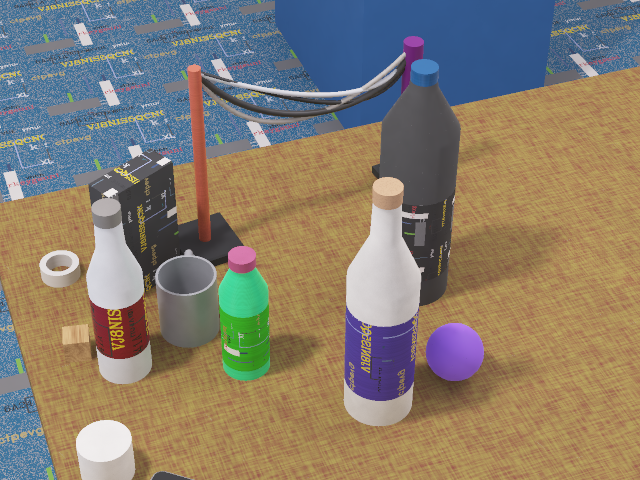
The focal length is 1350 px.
Input: How far back from the lens is the bottle @ (117, 300)? Report lengths in m. Answer in JSON.
Output: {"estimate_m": 1.43}
Input: depth of the cylinder @ (105, 451)
Report lengths in m. Answer in JSON.
Output: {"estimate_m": 1.37}
Input: Tell me the distance from the viewpoint to the spot at pixel (479, 355). Report lengths in m. Answer in JSON.
Output: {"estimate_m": 1.49}
Input: Looking at this photo, what's the depth of the spot at pixel (273, 451)? Report lengths in m. Answer in JSON.
Output: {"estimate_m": 1.44}
Input: How far back from the lens is the spot at pixel (112, 419)? Report lengths in m. Answer in JSON.
Output: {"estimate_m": 1.47}
Input: Distance of the spot at pixel (252, 364) from the lens? Report lengths in m. Answer in JSON.
Output: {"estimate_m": 1.50}
Input: Tell me which of the spot at pixel (505, 73) and the spot at pixel (355, 412) is more distant from the lens. Answer in JSON.
Output: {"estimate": "spot at pixel (505, 73)"}
